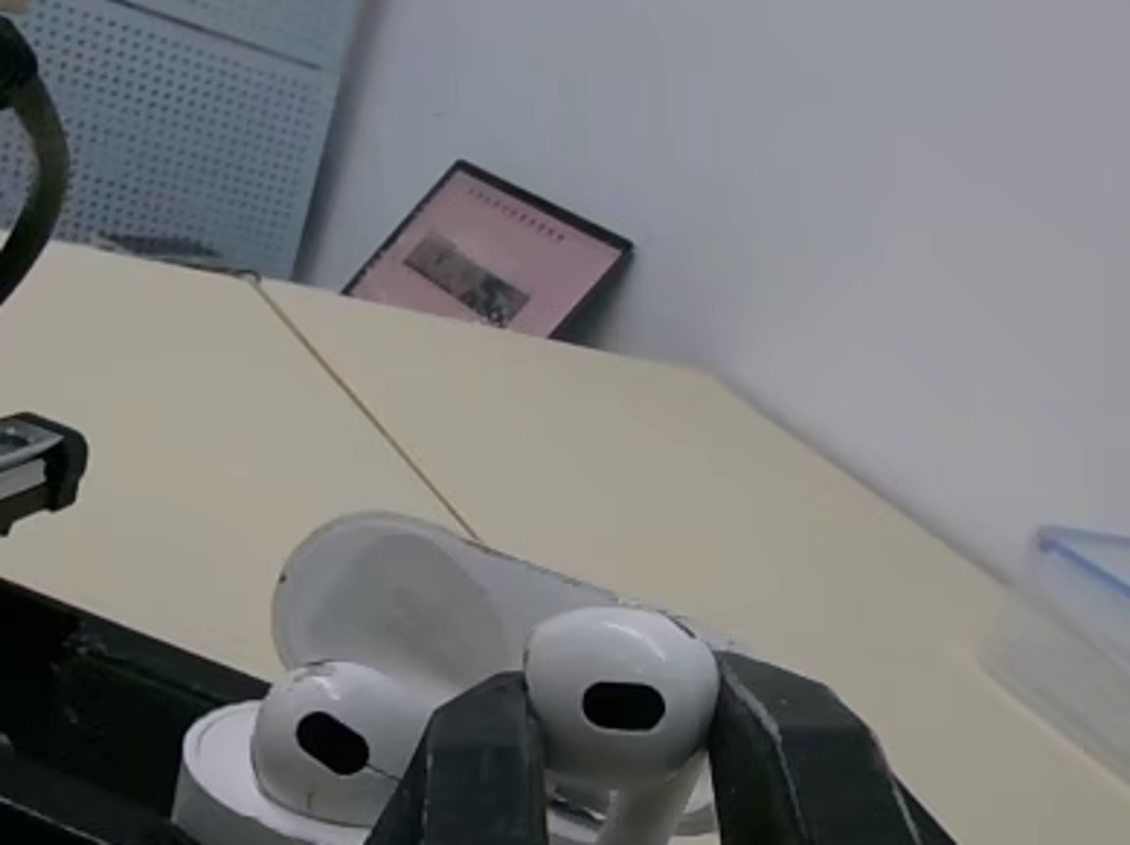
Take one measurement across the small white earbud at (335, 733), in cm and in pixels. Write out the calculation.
Real size ≈ 1.4 cm
Edges: (302, 811), (364, 666)
Size in pixels = √((364 − 302)² + (811 − 666)²) = 158 px
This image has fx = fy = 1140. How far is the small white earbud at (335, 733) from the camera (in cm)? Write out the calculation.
Depth = focal length × real size / size in pixels = 1140 × 1.4 / 158 = 10.1 cm
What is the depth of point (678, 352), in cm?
96.5
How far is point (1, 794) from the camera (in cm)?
9.3
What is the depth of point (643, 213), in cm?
100.9
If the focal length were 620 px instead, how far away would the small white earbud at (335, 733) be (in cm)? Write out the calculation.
Depth = focal length × real size / size in pixels = 620 × 1.4 / 158 = 5.5 cm
